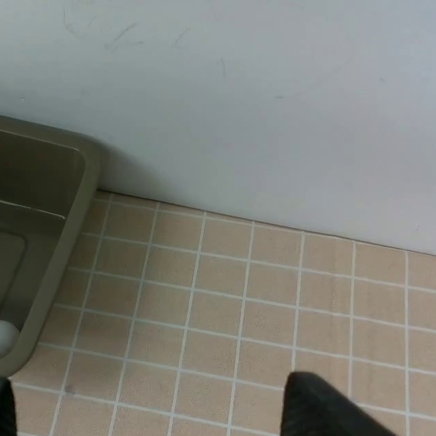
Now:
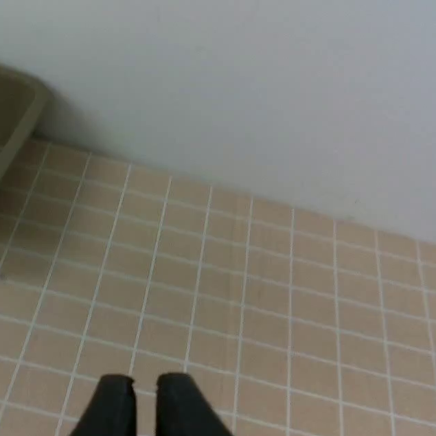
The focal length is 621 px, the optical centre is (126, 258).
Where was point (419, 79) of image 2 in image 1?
out of view
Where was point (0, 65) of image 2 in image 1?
[42, 135]
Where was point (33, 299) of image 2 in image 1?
[105, 416]
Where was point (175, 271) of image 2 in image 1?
[265, 361]
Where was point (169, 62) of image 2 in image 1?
[242, 120]
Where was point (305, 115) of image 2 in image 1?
[422, 167]
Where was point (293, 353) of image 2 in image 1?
out of view
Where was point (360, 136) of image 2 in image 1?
out of view
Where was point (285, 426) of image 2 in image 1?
out of view
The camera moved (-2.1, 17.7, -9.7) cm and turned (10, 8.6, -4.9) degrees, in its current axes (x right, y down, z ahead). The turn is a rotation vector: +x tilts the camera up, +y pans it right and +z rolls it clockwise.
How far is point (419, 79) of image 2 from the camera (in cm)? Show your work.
Same point in image 1: out of view, so can't triangulate
Depth ≈ 56.5 cm
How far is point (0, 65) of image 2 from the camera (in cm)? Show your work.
Same point in image 1: (42, 135)
Lens distortion: small
Corrected for the turn = (42, 135) rotated by (-10, -8.6, 4.9) degrees = (-47, 232)
Disparity in y = 232 − 65 = 167 px
Pixels from centre = 232 − 258 = -26 px
Depth = (focal length × move down − pixels from centre × move ahead) ÷ disparity = (621 × 17.7 − (-26) × (-9.7)) ÷ 167 = (10991.7 − 252.2) ÷ 167 = 10739.5 ÷ 167 = 64.3 cm
